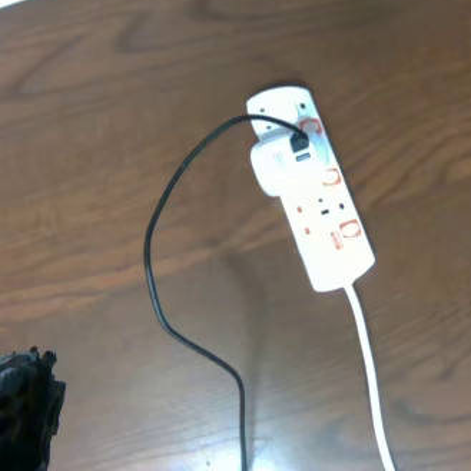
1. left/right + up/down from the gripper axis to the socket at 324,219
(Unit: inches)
Right by 1.9 inches / down by 4.8 inches
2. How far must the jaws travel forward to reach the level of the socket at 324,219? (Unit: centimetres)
~33.2 centimetres
